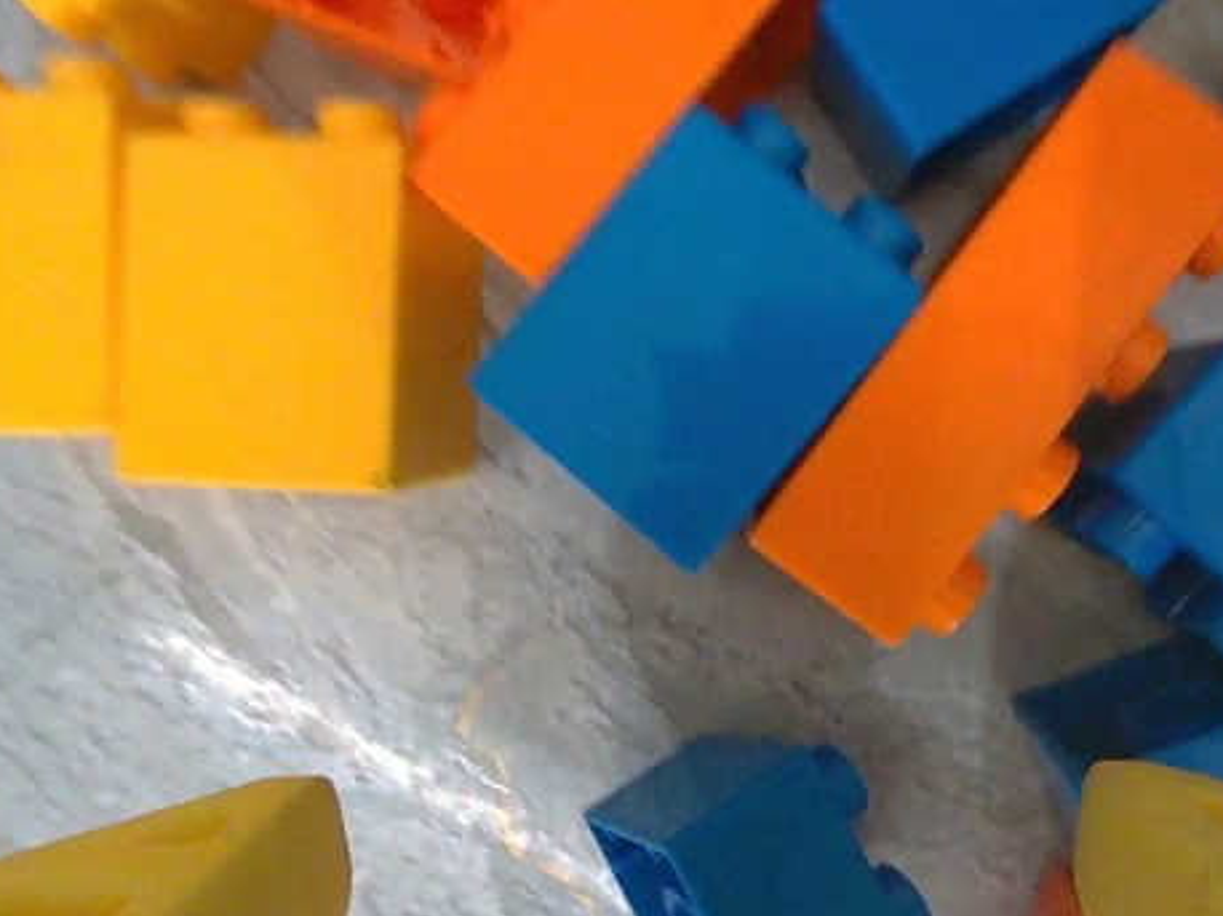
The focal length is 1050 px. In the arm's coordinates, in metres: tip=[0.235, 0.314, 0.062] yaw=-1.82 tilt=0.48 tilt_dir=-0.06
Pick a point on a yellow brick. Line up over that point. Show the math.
Yellow brick: pixel (297, 292)
Where the gripper would land: (736, 728)
Error right in the picture ≈ -0.045 m
Error up in the picture ≈ 0.051 m
Picture right, in the arm's axes = (cos(yaw), sin(yaw)) = (cos(-1.82), sin(-1.82)) = (-0.247, -0.969)
Picture up, in the arm's axes = (-sin(yaw), cos(yaw)) = (0.969, -0.247)
Move = error right · picture right + error up · picture up = -0.045 · (-0.247, -0.969) + 0.051 · (0.969, -0.247) = (0.061, 0.031) m
Target = tip + move = (0.235, 0.314) + (0.061, 0.031) = (0.296, 0.345) m
Distance to move = √(0.061² + 0.031²) = 0.068 m
Lined up already (within 0.02 m)? 0.068 ≥ 0.02, so no
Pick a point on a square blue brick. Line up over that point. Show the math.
Square blue brick: pixel (967, 25)
Where the gripper would land: (736, 728)
Error right in the picture ≈ 0.026 m
Error up in the picture ≈ 0.077 m
Picture right, in the arm's axes = (cos(yaw), sin(yaw)) = (cos(-1.82), sin(-1.82)) = (-0.247, -0.969)
Picture up, in the arm's axes = (-sin(yaw), cos(yaw)) = (0.969, -0.247)
Move = error right · picture right + error up · picture up = 0.026 · (-0.247, -0.969) + 0.077 · (0.969, -0.247) = (0.068, -0.044) m
Target = tip + move = (0.235, 0.314) + (0.068, -0.044) = (0.303, 0.270) m
Distance to move = √(0.068² + (-0.044)²) = 0.081 m
Lined up already (within 0.02 m)? 0.081 ≥ 0.02, so no
